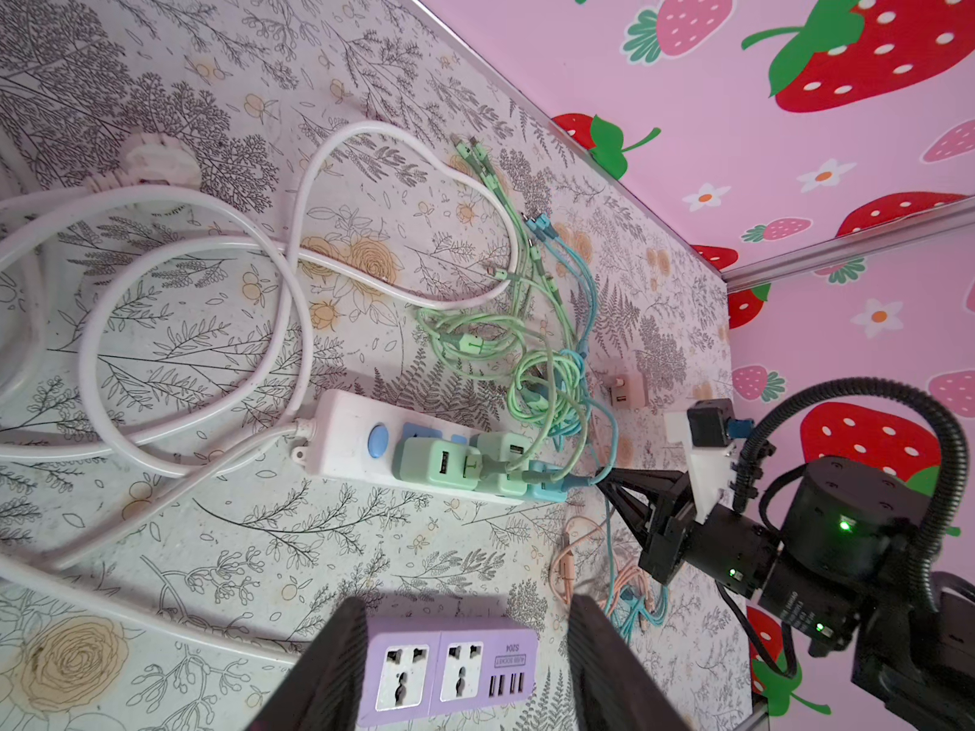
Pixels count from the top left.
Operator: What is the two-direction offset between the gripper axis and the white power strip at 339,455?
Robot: Left 8.1 cm / down 6.3 cm.
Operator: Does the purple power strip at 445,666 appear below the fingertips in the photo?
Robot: Yep.
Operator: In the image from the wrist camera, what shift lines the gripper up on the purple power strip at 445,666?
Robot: Left 1.9 cm / down 19.9 cm.
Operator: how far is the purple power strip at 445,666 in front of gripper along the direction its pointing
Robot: Roughly 10.2 cm.
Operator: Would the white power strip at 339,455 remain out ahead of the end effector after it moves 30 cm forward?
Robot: Nope.
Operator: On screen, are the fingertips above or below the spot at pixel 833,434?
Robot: Below.
